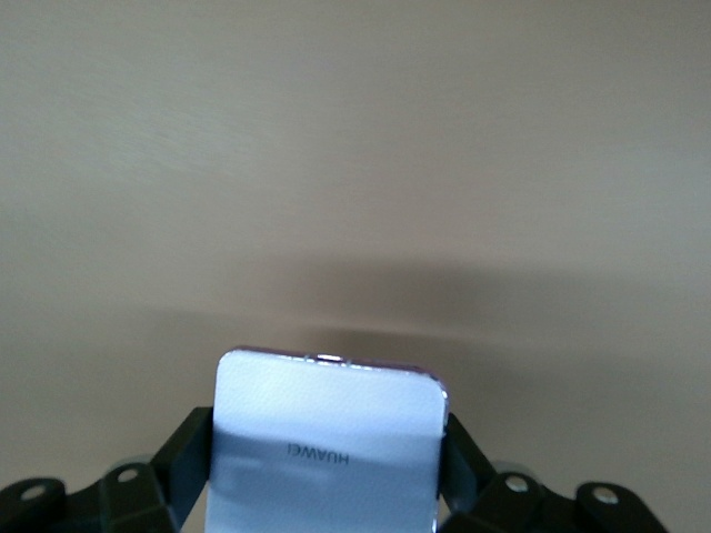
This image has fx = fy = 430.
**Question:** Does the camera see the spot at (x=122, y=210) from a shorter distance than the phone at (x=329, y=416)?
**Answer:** No.

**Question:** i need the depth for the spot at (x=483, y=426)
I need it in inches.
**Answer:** 9.6 in.

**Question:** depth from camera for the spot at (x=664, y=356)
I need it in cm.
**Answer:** 24.3 cm.

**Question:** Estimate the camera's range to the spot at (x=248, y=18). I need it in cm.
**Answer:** 20.9 cm.

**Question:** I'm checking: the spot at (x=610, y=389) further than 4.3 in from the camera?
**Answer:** Yes.

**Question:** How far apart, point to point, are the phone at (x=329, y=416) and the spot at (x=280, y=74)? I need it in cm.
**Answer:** 16.6 cm.

